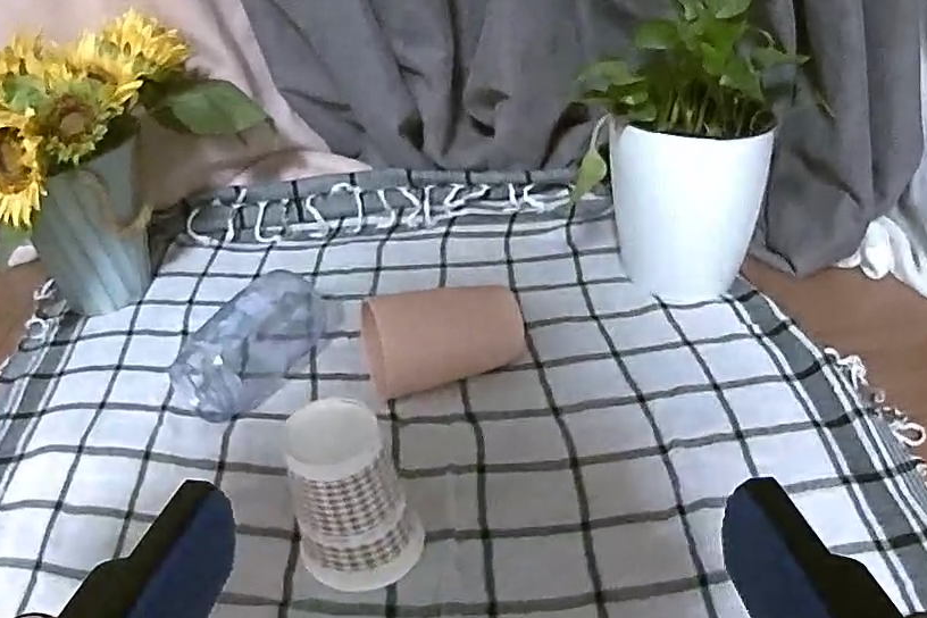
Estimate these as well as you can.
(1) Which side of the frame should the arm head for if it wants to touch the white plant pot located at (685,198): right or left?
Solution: Right.
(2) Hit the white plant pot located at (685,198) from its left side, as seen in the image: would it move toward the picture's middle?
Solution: No.
